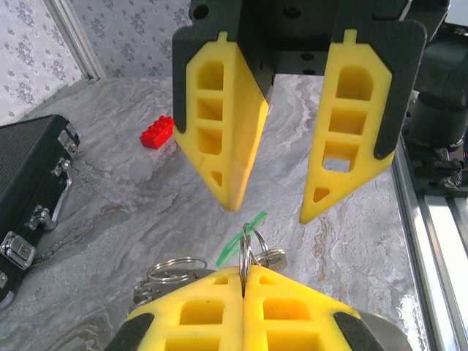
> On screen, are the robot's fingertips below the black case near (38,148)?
Yes
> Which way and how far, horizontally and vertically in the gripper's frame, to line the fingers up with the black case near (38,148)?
Left by 11.0 inches; down by 2.4 inches
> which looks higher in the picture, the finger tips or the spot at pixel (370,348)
The finger tips
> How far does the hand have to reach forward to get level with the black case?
Approximately 11.7 inches
